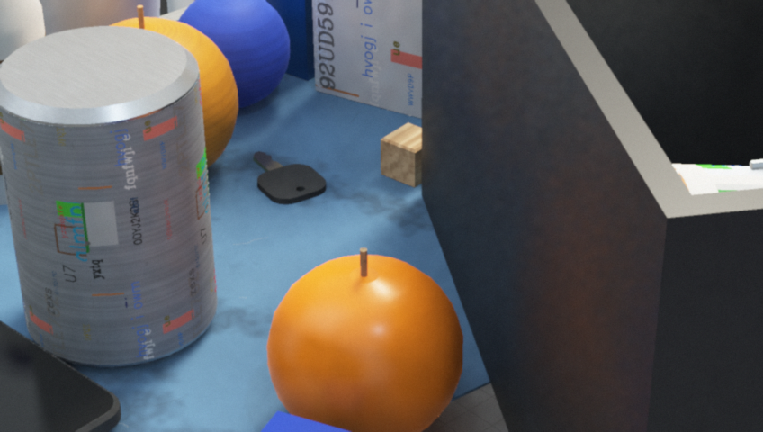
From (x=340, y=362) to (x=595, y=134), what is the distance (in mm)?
143

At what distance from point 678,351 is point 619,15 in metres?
0.305

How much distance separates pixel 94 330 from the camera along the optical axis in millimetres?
586

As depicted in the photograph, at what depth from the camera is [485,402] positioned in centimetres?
58.2

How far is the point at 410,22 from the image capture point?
0.742 m

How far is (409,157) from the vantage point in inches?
27.69

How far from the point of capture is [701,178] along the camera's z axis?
1.703 feet

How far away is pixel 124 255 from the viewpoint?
571 mm

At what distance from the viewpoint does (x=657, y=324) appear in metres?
0.380

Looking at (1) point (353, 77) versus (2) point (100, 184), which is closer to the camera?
(2) point (100, 184)

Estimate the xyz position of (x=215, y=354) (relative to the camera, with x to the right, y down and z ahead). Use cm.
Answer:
(-6.3, 5.2, 60.8)

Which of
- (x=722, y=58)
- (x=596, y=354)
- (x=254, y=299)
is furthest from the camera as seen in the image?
(x=722, y=58)

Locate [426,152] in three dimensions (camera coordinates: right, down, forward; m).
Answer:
(0.019, -0.027, 0.683)

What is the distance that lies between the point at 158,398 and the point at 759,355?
26.3 cm

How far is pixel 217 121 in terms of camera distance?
68.6 cm

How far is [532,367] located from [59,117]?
7.07 inches

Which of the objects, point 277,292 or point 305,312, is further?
point 277,292
